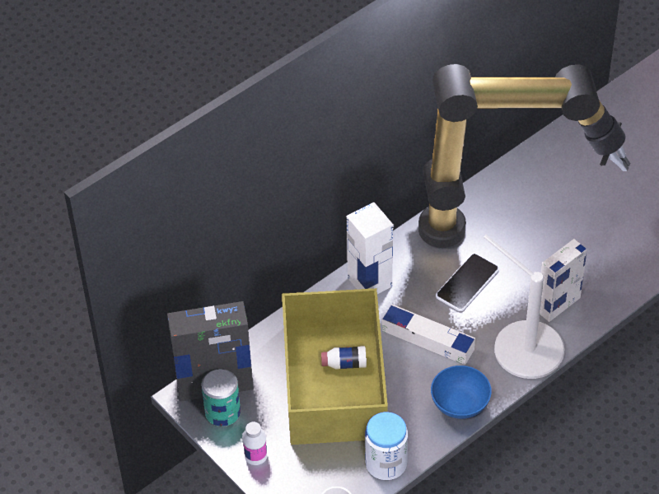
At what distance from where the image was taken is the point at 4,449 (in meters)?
4.51

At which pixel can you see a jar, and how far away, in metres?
[386, 445], 3.627 metres

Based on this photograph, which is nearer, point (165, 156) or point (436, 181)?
point (165, 156)

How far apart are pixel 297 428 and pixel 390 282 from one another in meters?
0.45

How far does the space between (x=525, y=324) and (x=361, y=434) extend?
418mm

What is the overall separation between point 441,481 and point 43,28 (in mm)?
1925

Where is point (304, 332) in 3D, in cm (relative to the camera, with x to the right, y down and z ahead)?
(-5.4, 18.3, 396.0)

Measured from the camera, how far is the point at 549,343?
12.844 feet

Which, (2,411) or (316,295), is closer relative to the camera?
(316,295)

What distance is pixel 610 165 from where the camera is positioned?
4.25 metres

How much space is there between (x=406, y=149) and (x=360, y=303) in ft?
1.75

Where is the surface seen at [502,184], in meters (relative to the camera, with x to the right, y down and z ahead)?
(0.397, -0.144, 4.217)

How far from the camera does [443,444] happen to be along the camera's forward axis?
3.78m

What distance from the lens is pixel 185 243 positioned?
3.92 metres

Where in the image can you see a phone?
(467, 281)

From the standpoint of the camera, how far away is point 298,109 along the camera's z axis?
3.90m

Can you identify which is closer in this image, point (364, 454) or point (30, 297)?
point (364, 454)

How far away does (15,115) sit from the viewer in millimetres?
5215

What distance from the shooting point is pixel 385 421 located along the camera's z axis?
3.66 metres
